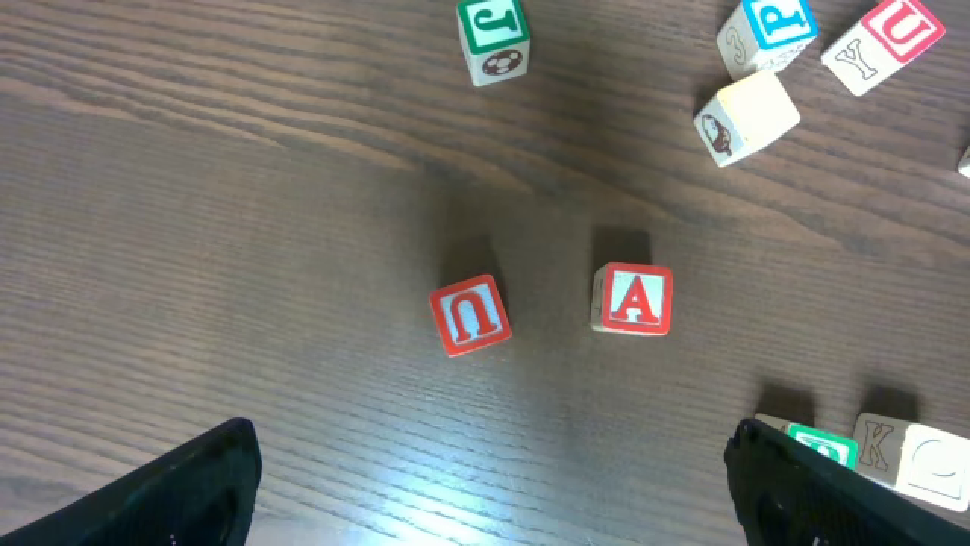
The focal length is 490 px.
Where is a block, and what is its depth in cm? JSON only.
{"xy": [466, 302], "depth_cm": 21.8}
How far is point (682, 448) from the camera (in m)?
0.24
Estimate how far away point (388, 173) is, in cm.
25.8
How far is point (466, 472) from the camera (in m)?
0.24
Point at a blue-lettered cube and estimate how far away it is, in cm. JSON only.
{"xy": [769, 29], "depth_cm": 23.2}
